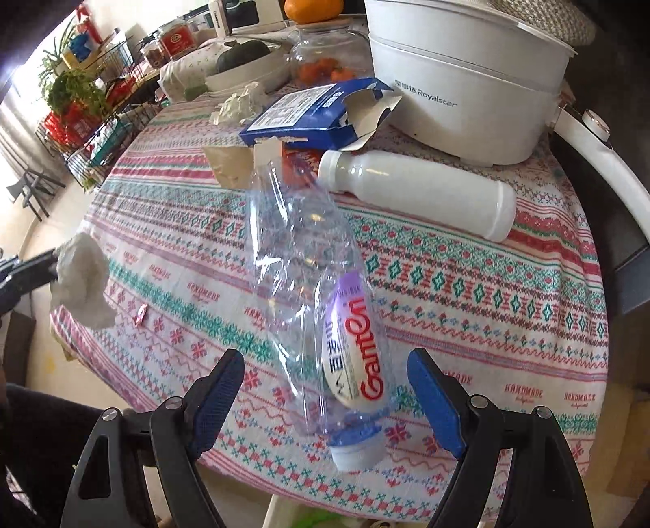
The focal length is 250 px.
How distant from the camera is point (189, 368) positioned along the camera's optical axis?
0.600 ft

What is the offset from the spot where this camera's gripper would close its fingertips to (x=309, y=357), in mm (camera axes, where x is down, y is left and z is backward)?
(3, 10, -4)

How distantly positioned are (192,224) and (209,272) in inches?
2.80

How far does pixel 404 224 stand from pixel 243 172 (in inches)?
6.48

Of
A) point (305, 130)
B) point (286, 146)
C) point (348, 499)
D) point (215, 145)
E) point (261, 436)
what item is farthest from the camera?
point (215, 145)

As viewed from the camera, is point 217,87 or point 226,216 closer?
point 226,216

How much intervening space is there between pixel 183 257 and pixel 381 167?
205mm

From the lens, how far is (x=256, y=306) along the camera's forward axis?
19.5cm

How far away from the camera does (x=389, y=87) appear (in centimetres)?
17.4

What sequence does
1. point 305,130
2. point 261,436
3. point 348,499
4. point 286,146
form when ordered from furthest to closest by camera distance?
point 286,146
point 305,130
point 261,436
point 348,499

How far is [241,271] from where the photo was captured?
209 mm

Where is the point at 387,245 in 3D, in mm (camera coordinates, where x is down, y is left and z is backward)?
(-33, -49, -196)

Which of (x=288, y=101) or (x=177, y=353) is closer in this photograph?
(x=177, y=353)

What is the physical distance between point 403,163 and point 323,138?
2.72 inches

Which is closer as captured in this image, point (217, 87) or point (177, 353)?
point (177, 353)

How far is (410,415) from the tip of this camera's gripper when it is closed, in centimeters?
7.8

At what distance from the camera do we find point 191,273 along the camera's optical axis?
0.216m

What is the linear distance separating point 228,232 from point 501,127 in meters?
0.282

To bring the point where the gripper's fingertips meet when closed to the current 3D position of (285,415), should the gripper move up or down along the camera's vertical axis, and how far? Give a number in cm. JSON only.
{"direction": "down", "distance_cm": 5.6}

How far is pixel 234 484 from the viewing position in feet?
0.470

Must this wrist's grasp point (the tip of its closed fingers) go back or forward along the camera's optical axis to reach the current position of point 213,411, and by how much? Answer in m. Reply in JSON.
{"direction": "back", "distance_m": 0.052}

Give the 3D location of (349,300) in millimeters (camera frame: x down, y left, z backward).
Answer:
(7, -12, -128)

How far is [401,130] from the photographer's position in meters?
0.227

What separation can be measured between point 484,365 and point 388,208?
15.1 cm

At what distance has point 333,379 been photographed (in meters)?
0.119

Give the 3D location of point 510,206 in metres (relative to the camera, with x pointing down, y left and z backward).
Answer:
(-0.058, -0.135, -0.140)

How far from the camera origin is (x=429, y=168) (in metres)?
0.164
